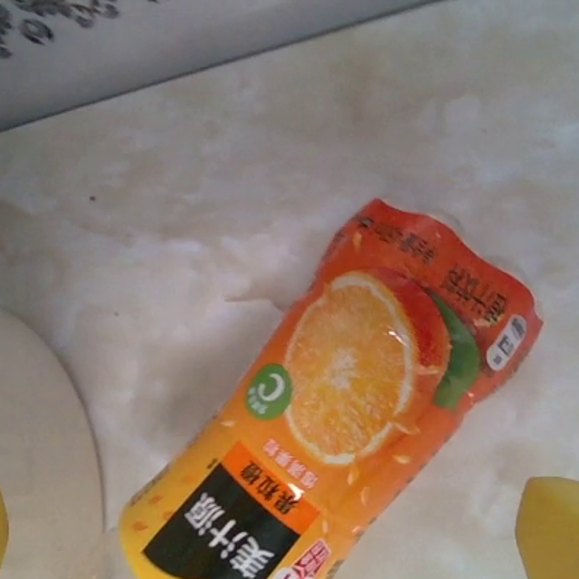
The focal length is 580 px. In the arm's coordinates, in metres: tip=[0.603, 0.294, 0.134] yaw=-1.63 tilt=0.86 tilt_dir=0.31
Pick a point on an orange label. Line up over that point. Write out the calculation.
Orange label: pixel (407, 329)
Going straight down, the gripper lands at: (352, 499)
Gap right in the picture ≈ 0.019 m
Gap up in the picture ≈ 0.040 m
Picture right, in the arm's axes = (cos(yaw), sin(yaw)) = (cos(-1.63), sin(-1.63)) = (-0.059, -0.998)
Picture up, in the arm's axes = (-sin(yaw), cos(yaw)) = (0.998, -0.059)
Move = gap right × picture right + gap up × picture up = 0.019 × (-0.059, -0.998) + 0.040 × (0.998, -0.059) = (0.039, -0.021) m
Target = tip + move = (0.603, 0.294) + (0.039, -0.021) = (0.642, 0.273) m
Distance to move = √(0.039² + (-0.021)²) = 0.044 m
Lined up already (within 0.02 m)? 0.044 ≥ 0.02, so no
